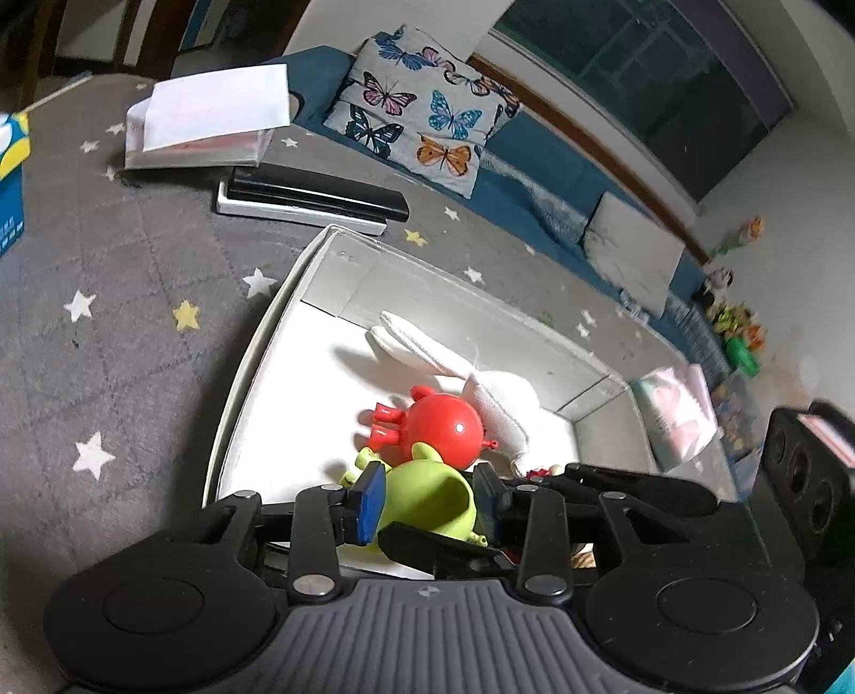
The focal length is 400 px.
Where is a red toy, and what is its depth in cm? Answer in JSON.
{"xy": [441, 420], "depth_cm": 21.5}
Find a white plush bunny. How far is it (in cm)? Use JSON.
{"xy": [506, 403], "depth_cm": 25.1}
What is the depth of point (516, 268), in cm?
48.7
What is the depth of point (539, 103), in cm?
169.1
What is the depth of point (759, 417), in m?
1.455
